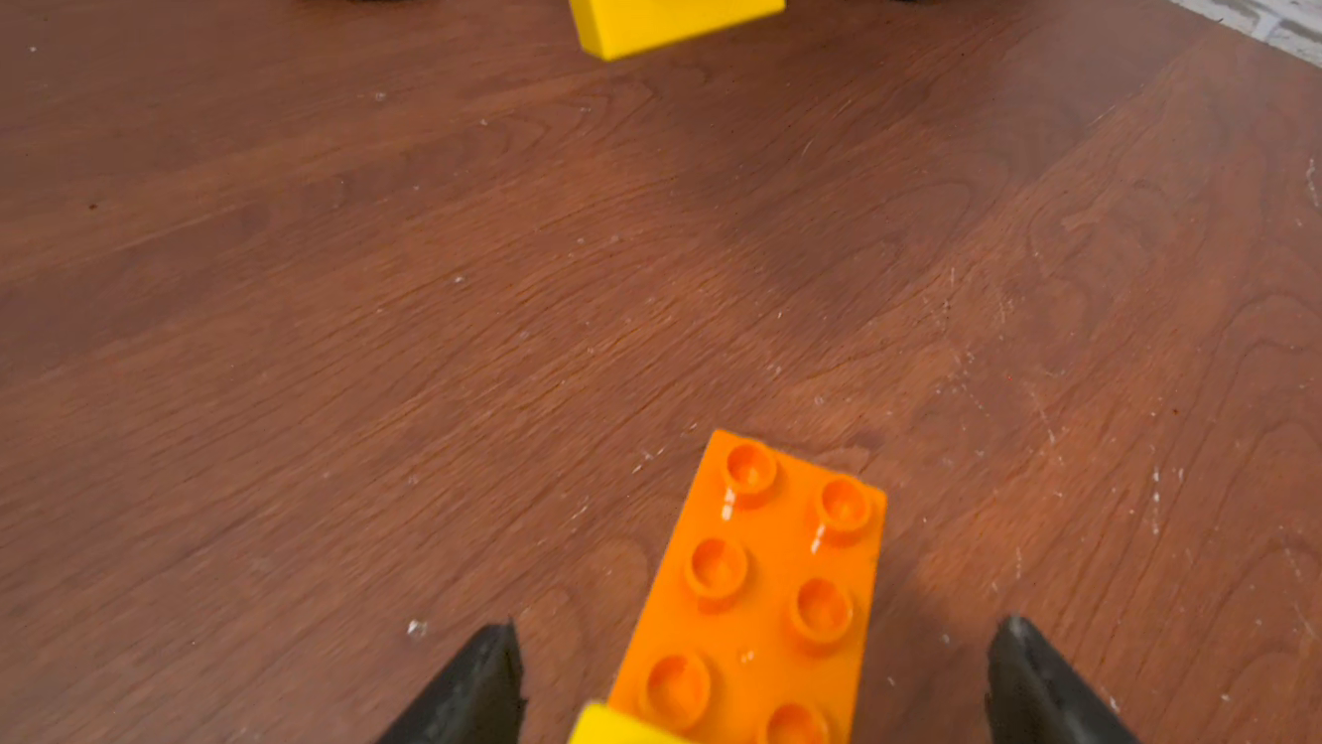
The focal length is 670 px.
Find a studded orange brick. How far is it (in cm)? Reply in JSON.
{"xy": [740, 669], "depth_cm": 8.0}
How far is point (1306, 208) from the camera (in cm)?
33.9
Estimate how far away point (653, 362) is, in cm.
20.3
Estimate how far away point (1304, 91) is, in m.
0.44
